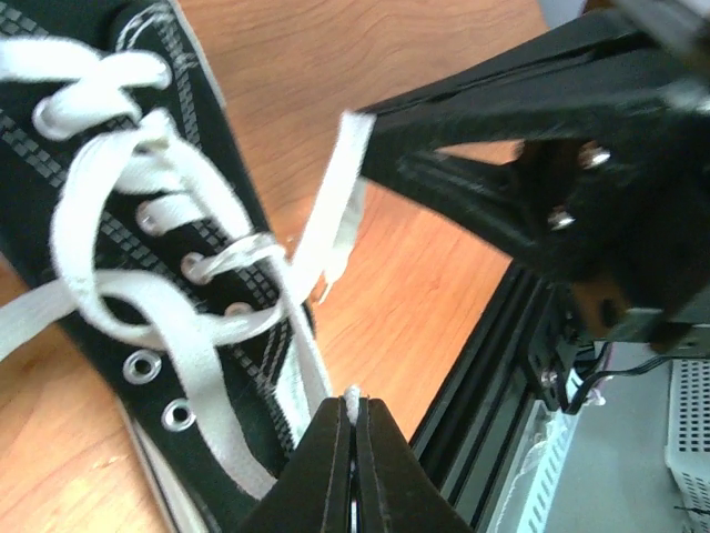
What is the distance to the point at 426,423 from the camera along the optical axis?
0.258 meters

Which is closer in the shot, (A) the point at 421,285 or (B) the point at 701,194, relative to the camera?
(B) the point at 701,194

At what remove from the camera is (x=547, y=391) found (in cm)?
35.0

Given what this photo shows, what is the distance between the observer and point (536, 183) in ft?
0.440

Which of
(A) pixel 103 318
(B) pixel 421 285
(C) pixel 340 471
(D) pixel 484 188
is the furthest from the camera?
(B) pixel 421 285

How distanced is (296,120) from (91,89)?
0.385 ft

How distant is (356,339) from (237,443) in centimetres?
11.0

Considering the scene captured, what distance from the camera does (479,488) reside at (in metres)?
0.281

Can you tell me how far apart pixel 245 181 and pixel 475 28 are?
304 millimetres

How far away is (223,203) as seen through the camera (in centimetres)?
11.1

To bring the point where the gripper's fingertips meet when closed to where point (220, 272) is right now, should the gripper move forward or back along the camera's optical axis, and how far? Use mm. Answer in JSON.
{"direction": "forward", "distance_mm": 20}

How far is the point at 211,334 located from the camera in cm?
10.8

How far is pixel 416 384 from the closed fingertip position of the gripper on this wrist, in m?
0.164

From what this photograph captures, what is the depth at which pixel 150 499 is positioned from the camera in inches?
5.73

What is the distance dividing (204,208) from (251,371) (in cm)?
5.2

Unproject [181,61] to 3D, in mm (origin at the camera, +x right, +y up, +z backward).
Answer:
(-56, 68, -142)

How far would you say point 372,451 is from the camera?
0.072m

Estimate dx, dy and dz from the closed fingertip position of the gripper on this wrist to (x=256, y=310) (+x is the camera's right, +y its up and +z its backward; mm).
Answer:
(-27, 23, -28)

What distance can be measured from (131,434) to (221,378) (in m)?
0.056

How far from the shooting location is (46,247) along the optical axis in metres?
0.110

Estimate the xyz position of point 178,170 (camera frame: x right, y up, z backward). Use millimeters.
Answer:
(-43, 24, -107)

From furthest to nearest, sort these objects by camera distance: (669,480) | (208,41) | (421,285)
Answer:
(669,480)
(421,285)
(208,41)

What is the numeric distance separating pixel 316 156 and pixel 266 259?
119 millimetres

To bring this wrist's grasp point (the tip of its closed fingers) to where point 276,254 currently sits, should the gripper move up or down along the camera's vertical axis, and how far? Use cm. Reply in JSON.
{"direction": "up", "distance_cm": 3.8}

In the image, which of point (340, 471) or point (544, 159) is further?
point (544, 159)

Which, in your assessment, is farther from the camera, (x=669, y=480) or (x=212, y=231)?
(x=669, y=480)

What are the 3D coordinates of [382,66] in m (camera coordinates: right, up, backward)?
(0.019, 0.126, -0.269)
